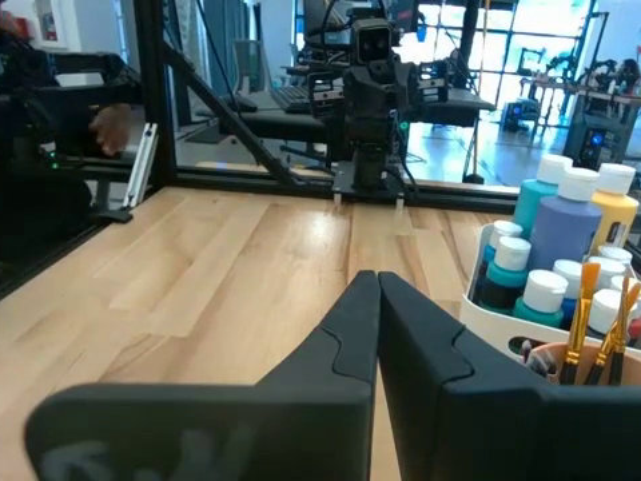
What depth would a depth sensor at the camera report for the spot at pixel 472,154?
1.36 m

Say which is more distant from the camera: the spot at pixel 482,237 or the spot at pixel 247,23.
The spot at pixel 247,23

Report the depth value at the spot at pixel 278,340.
0.39 m

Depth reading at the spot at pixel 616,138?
4.13 m

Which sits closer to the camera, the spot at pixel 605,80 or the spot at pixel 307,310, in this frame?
The spot at pixel 307,310

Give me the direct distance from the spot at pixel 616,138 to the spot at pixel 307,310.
4.85 m

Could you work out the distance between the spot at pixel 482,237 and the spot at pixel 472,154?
1.00 m

